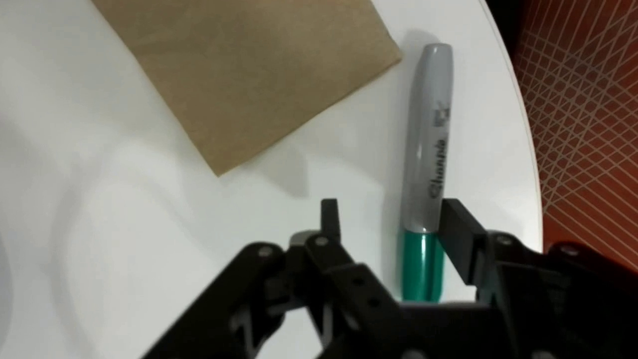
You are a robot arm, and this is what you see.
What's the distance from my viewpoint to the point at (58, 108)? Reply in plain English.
Looks like 0.179 metres.
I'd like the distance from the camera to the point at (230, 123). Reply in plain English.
I'd estimate 0.178 metres.
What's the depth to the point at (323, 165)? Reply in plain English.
The depth is 0.182 metres.
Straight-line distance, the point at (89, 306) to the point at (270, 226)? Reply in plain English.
~0.119 metres
